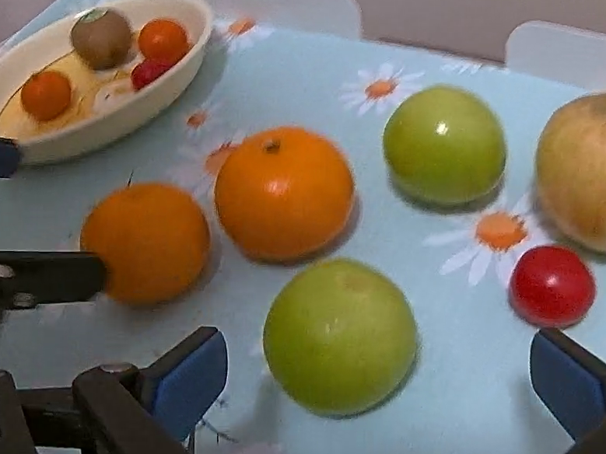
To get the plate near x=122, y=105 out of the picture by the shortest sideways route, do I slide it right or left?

left

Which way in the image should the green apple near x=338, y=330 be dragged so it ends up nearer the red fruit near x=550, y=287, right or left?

right

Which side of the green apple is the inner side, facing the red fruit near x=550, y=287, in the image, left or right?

right

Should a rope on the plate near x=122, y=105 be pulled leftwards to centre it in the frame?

no

